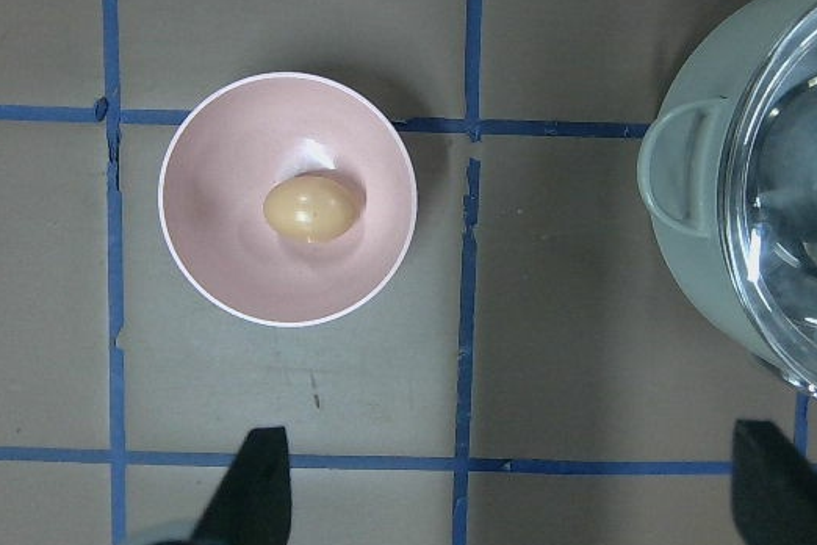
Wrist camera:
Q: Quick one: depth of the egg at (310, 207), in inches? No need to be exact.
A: 18
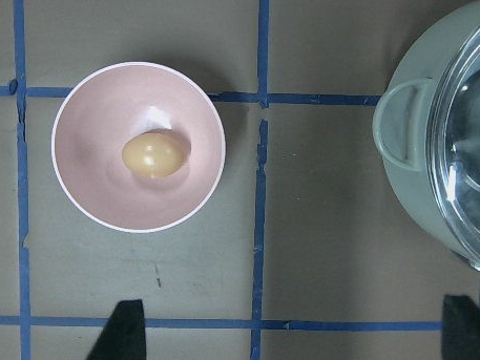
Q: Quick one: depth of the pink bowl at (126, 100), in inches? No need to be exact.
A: 18
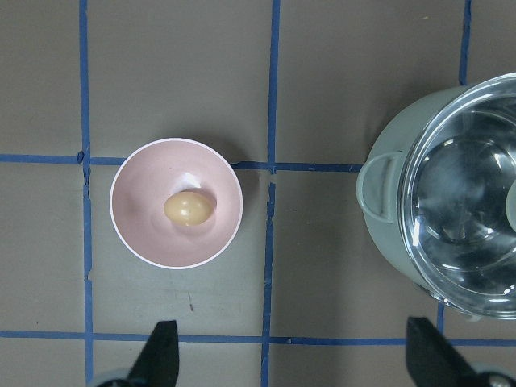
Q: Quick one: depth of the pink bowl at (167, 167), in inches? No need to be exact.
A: 19
